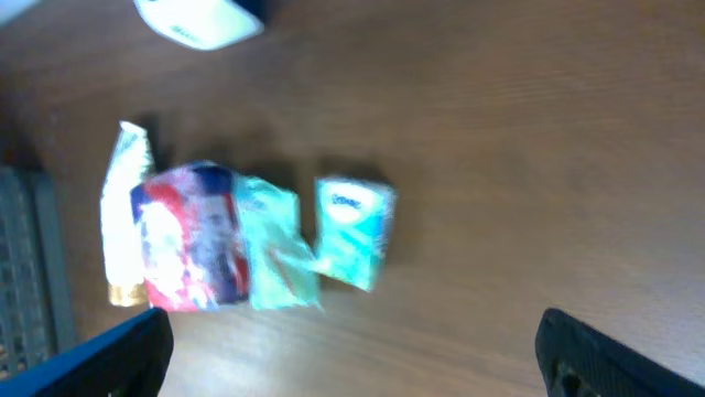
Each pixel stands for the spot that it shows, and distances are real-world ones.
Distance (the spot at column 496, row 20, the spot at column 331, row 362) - 0.302 m.
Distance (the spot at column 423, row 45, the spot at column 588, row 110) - 0.112 m.
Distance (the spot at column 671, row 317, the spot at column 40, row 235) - 0.772 m.
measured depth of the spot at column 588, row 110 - 0.204 m.
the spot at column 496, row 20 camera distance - 0.224 m.
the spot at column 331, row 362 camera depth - 0.326 m.
